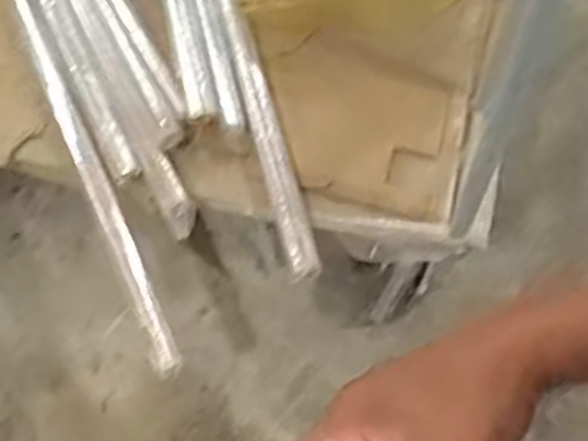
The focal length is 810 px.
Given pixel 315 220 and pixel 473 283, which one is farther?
pixel 473 283

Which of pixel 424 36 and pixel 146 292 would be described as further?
pixel 424 36

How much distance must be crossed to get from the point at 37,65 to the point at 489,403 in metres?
1.252

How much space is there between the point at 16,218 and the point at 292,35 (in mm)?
722

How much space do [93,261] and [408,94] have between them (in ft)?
2.410

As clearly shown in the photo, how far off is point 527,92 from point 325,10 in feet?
1.716

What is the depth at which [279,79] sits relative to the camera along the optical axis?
4.625 ft

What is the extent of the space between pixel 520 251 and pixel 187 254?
64.6 cm

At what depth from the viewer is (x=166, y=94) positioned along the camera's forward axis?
4.557 feet

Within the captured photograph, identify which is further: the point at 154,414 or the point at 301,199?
the point at 154,414

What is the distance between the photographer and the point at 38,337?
5.183 feet

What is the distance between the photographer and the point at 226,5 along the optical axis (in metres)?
1.465

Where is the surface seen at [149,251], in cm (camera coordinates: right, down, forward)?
(-27.6, 5.8, 154.0)

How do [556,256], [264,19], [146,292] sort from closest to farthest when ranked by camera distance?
1. [146,292]
2. [264,19]
3. [556,256]

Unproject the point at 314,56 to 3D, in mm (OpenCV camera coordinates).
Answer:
(36, -286, 1399)

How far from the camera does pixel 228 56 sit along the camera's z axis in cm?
142.0

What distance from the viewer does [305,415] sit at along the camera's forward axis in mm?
1411

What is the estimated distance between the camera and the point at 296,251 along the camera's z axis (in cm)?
128.9

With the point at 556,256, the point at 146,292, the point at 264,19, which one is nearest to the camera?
the point at 146,292

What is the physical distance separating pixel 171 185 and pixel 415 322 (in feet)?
1.874

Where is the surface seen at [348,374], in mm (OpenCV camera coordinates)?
(103, 294, 1554)

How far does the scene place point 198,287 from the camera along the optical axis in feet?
5.156

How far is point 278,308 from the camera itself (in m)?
1.547
